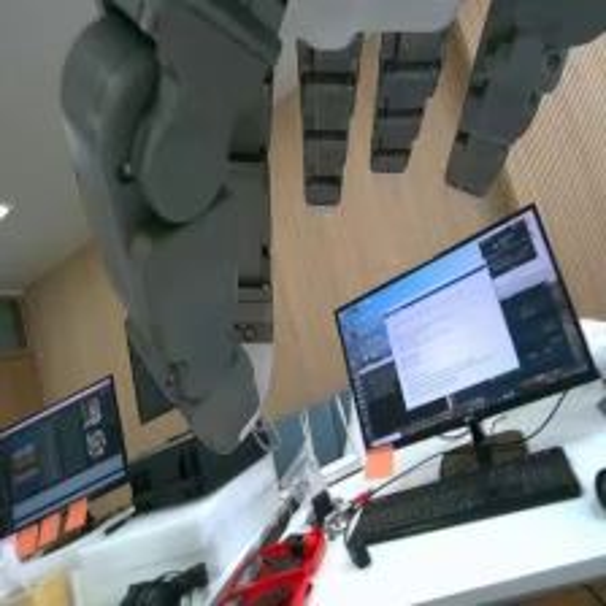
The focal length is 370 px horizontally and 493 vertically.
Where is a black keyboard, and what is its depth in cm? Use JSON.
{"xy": [545, 477], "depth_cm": 67.8}
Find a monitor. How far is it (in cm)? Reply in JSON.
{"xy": [488, 325], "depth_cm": 88.5}
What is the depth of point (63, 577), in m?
1.16
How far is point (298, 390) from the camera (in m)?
2.97
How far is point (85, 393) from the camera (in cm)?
145.4
